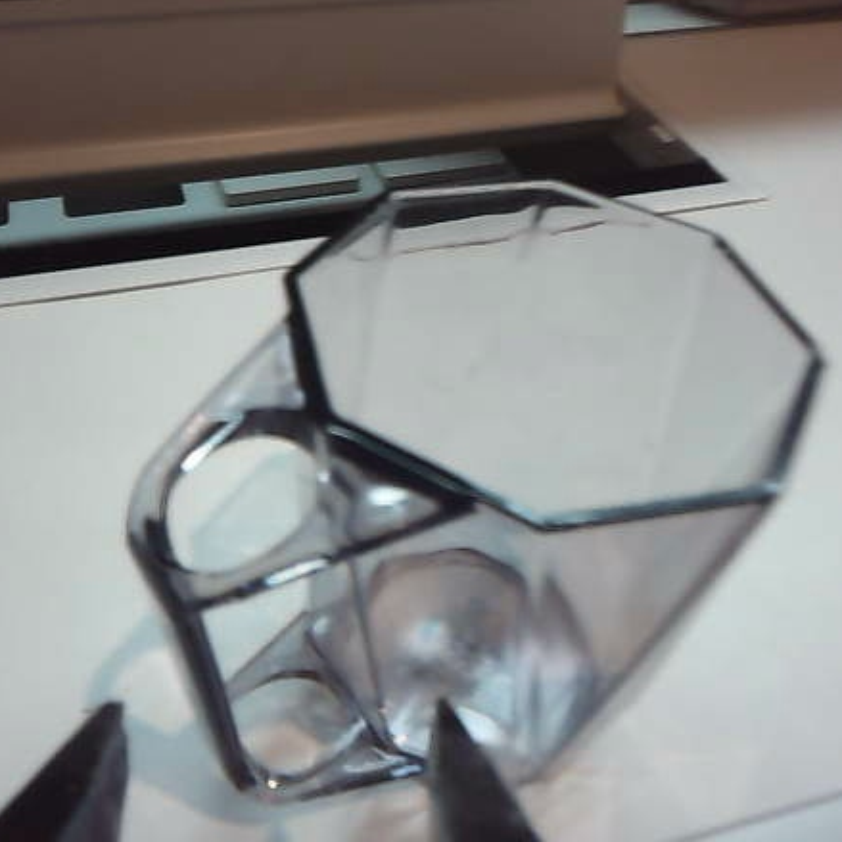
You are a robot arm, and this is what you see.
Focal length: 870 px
The cup at [340, 501]: offset from the fingertips, in the hand frame?

Getting the fingertips onto the cup at [340, 501] requires moving 6 millimetres to the right, 11 millimetres up and 26 millimetres forward.

